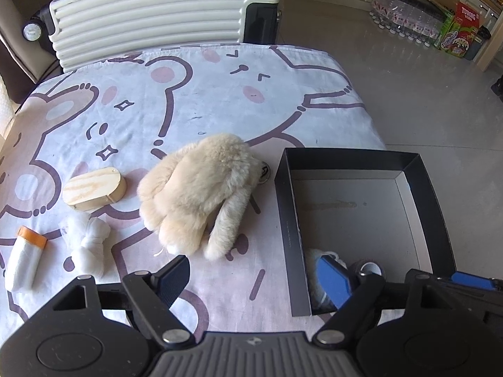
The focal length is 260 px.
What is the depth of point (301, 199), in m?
0.33
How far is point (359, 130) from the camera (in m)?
0.41
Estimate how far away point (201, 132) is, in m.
0.37
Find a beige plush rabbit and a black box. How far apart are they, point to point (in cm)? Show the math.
Beige plush rabbit: at (214, 173), depth ≈ 26.4 cm
Black box: at (356, 203), depth ≈ 33.9 cm
Gap across the image ≈ 18.3 cm
Depth gap = 33.9 - 26.4 = 7.5 cm
Distance = √(gap across the image² + depth gap²) = √(18.3² + 7.5²) = 19.8 cm
